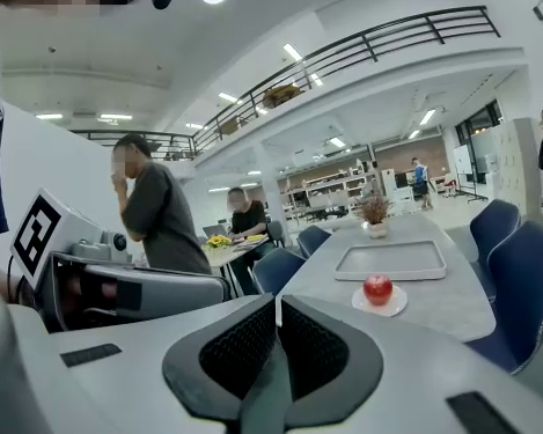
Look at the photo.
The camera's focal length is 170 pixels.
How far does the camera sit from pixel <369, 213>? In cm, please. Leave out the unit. 87.3
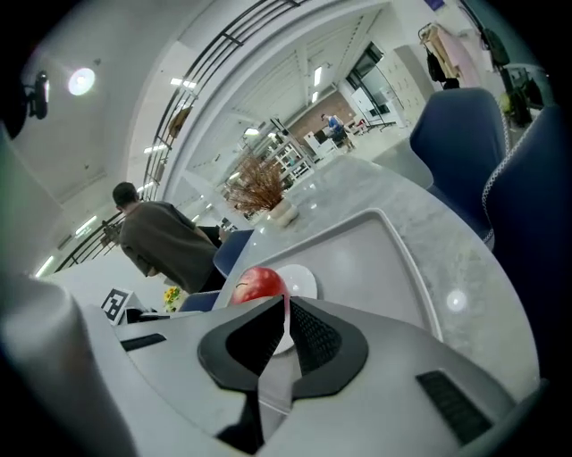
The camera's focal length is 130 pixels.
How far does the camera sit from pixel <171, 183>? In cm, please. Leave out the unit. 260.6
